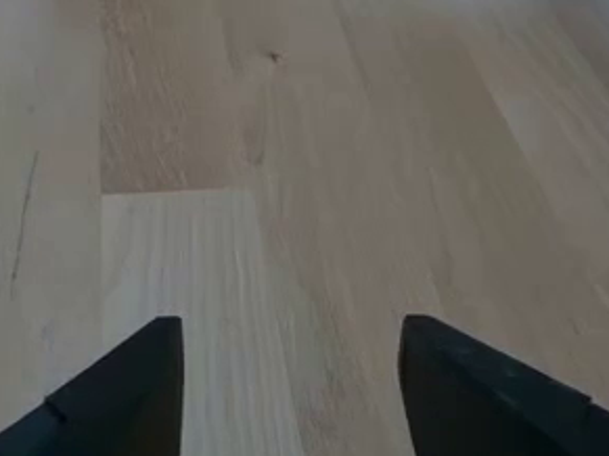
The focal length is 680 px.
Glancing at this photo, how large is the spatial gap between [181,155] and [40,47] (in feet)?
0.229

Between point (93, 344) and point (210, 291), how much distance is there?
3.2 cm

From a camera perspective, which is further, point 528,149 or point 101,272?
point 528,149

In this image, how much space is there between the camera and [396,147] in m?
0.218

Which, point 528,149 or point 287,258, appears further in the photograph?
point 528,149

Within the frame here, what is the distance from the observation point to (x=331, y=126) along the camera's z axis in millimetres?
220

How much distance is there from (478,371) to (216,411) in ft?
0.268

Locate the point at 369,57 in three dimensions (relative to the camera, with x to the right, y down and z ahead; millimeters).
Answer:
(22, -60, 245)

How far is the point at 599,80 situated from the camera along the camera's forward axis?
10.11 inches

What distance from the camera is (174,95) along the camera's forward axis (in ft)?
0.716

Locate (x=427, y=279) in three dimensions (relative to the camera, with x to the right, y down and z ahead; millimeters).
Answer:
(32, 14, 188)

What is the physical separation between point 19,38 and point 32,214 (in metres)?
0.080

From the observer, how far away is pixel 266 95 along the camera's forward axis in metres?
0.225

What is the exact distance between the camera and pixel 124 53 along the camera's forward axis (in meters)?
0.227

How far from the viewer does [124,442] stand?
0.219ft

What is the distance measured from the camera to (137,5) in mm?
245

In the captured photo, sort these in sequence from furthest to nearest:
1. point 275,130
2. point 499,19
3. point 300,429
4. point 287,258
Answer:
point 499,19, point 275,130, point 287,258, point 300,429

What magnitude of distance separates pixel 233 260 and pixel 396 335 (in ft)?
0.151

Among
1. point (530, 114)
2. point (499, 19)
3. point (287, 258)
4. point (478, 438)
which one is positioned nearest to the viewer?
point (478, 438)

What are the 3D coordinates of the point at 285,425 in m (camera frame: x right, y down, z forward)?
(-0.005, 0.045, 0.154)

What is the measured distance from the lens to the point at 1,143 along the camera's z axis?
0.193 metres

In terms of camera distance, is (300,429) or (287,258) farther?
(287,258)

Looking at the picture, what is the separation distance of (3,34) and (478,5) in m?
0.180
